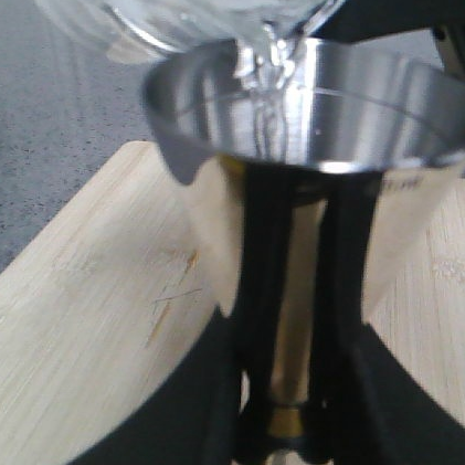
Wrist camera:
Operator: Hey, is the jigger near (307, 224) within 30 mm of your fingertips right now? (Y/N)
Robot: N
